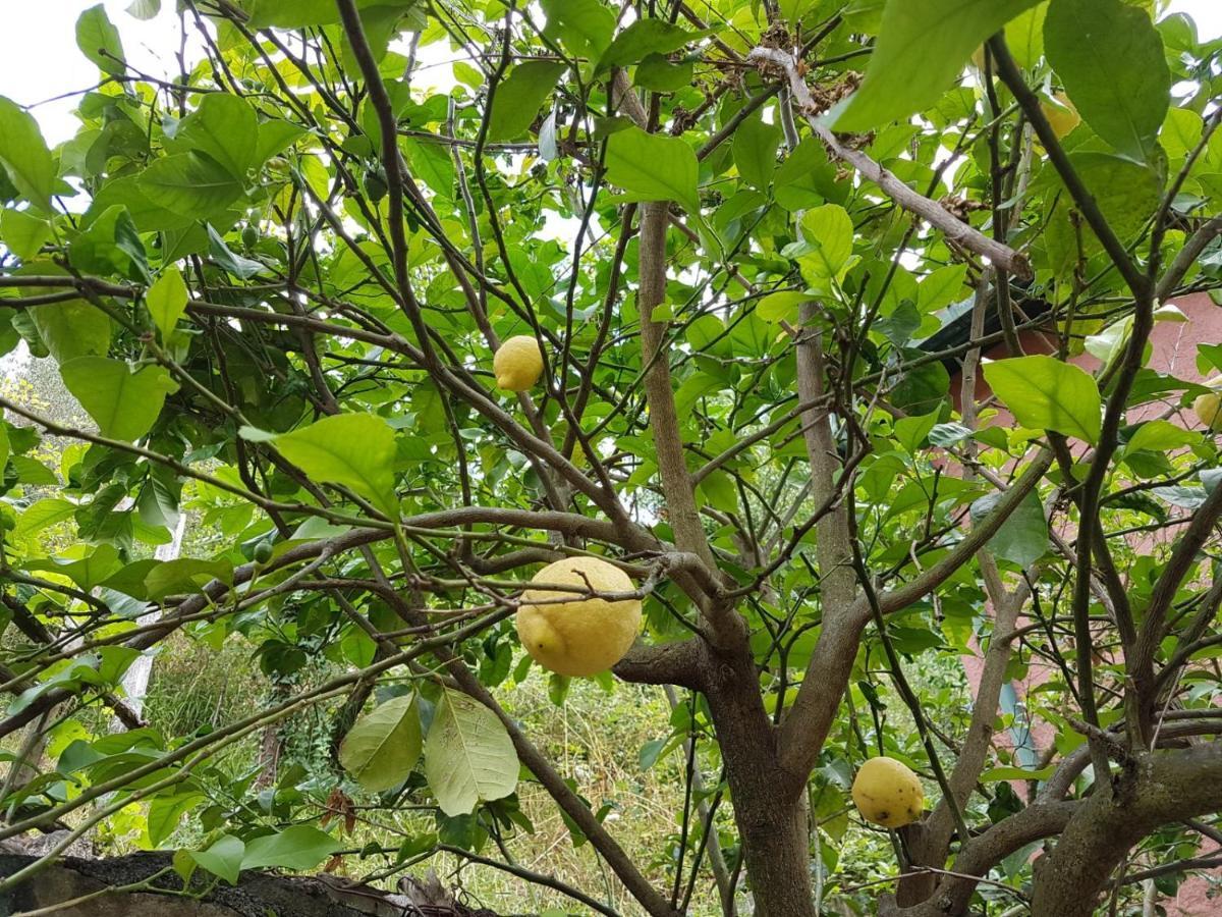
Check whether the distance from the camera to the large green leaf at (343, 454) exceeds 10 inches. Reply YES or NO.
YES
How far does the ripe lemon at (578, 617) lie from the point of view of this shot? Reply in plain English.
31.9 inches.
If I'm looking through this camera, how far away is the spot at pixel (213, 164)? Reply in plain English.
The spot at pixel (213, 164) sits about 31.9 inches away.
